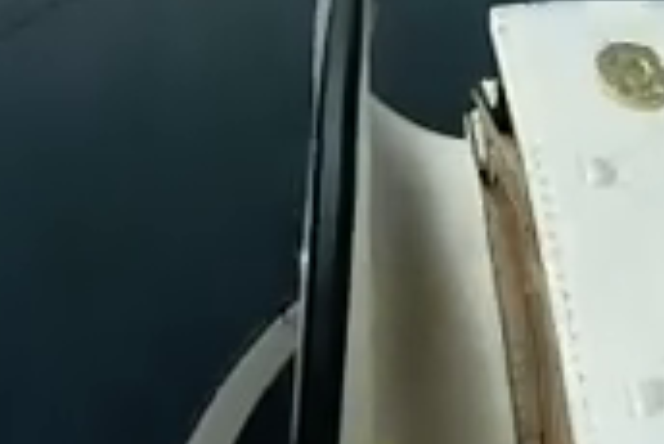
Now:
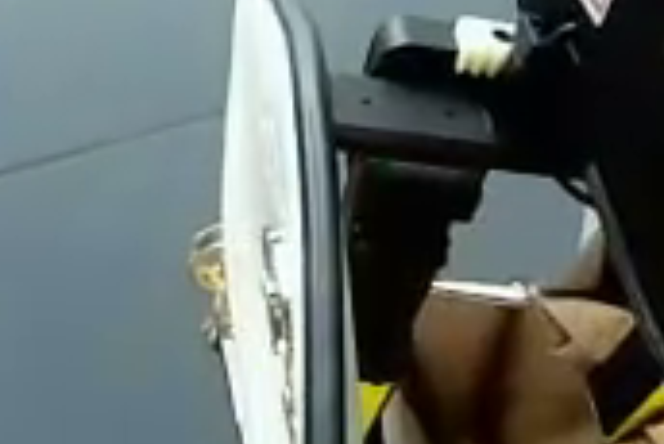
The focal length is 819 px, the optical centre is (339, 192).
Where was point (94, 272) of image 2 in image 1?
[86, 127]
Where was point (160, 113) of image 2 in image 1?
out of view
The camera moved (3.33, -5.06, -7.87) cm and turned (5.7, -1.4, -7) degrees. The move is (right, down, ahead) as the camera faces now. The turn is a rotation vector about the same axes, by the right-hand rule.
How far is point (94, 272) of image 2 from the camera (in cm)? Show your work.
Match in image 1: (86, 127)
Lens distortion: too large to triangulate
Depth by eye ≈ 43.6 cm
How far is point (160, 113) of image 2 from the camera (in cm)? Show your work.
Match in image 1: out of view, so can't triangulate
Depth by eye ≈ 53.4 cm
